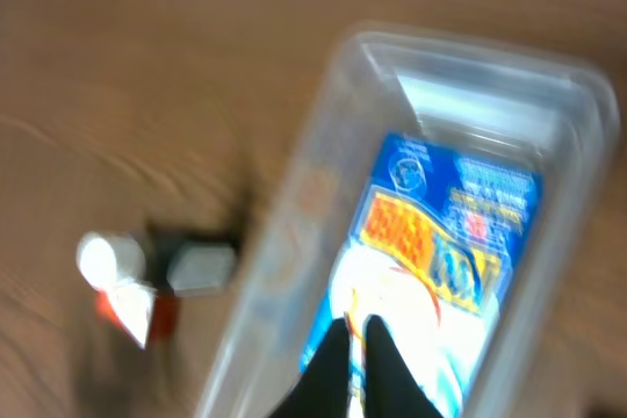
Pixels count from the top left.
Operator: From the camera's perspective, if the gripper moves sideways to knock the white cap at (110, 257) aside, is the gripper side closest to the white cap at (110, 257) its right or left?
Robot: left
Operator: If the camera pans steadily, which direction, right or left, keeps the white cap at (110, 257) in view the longest?
Robot: left
